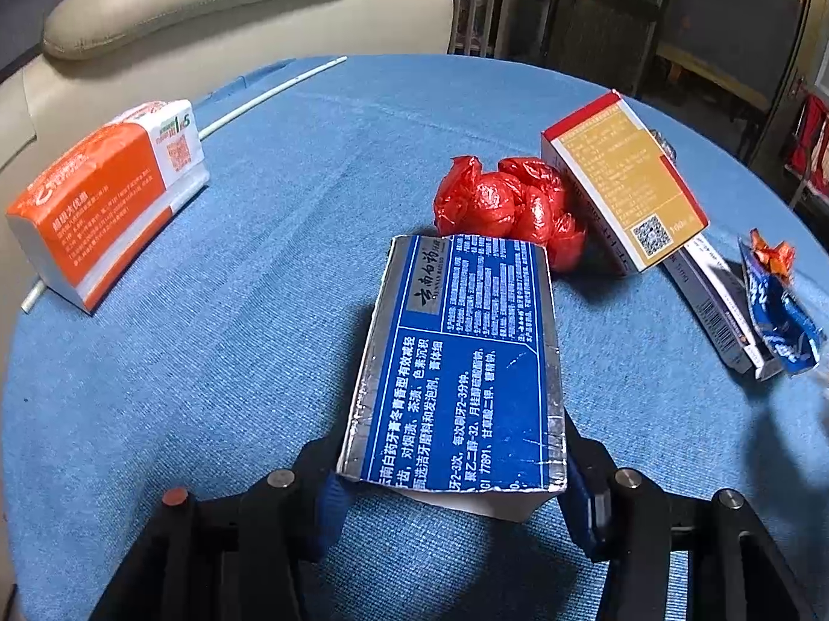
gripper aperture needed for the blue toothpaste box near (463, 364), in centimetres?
5.7 centimetres.
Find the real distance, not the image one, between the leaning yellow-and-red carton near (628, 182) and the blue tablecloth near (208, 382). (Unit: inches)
8.1 inches.
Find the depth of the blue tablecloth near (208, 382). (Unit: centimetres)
13.1 centimetres.
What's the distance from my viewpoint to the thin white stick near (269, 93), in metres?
0.363 metres.
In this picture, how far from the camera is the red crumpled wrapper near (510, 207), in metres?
0.153 metres.
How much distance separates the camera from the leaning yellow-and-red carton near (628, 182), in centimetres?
14.8 centimetres.
